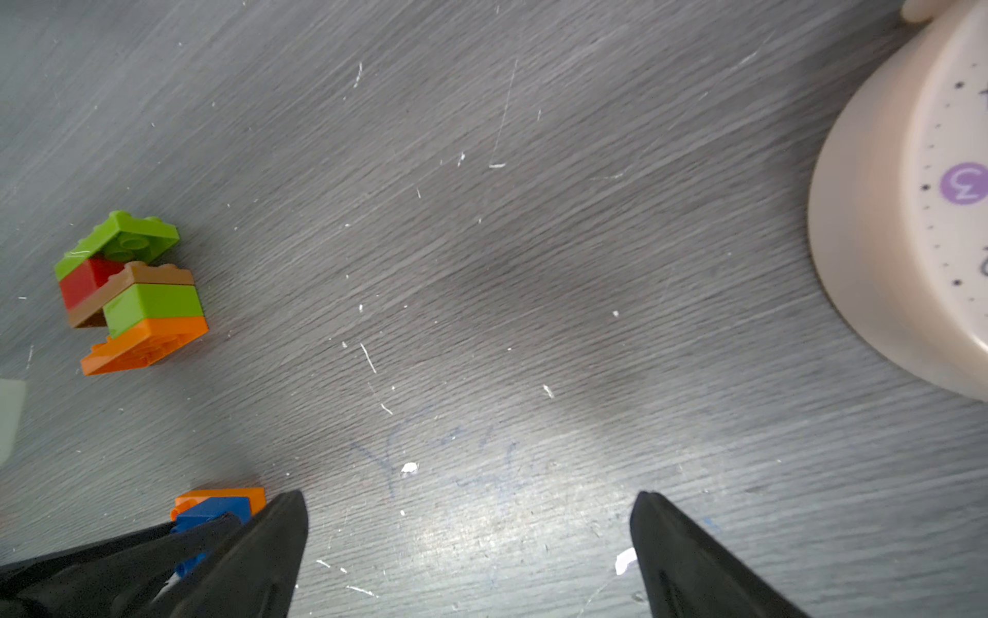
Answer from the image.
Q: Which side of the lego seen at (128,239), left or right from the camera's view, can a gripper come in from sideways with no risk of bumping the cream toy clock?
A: left
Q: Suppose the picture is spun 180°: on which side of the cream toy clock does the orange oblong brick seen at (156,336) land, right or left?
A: right
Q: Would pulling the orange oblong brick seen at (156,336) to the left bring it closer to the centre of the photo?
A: no
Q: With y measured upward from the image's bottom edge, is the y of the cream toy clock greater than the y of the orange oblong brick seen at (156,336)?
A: yes
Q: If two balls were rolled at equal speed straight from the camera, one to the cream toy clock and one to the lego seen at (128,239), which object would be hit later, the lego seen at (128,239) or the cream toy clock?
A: the lego
